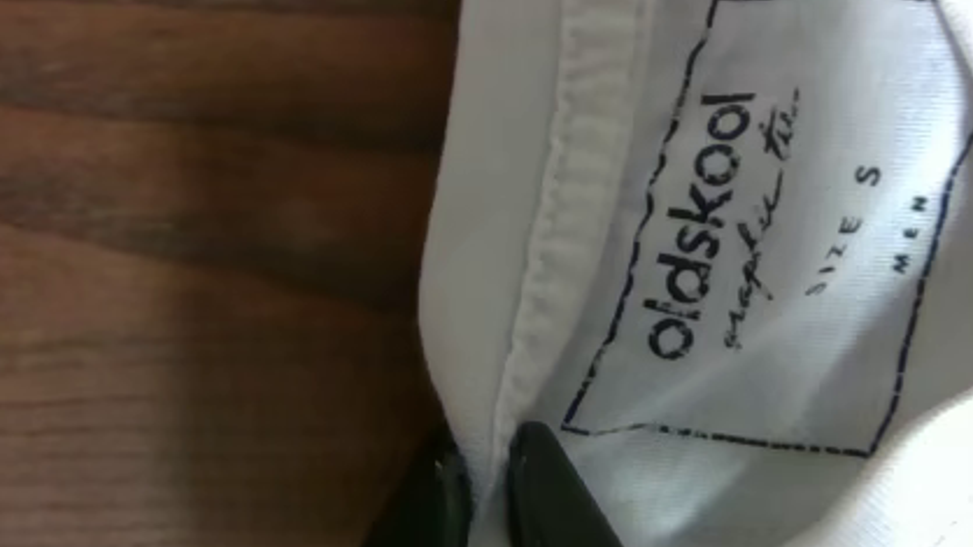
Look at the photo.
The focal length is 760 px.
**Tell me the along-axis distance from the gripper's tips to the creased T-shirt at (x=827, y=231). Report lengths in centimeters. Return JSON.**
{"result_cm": 0.9}

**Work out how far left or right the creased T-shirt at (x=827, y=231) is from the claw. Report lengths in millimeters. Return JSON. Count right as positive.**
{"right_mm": 42}

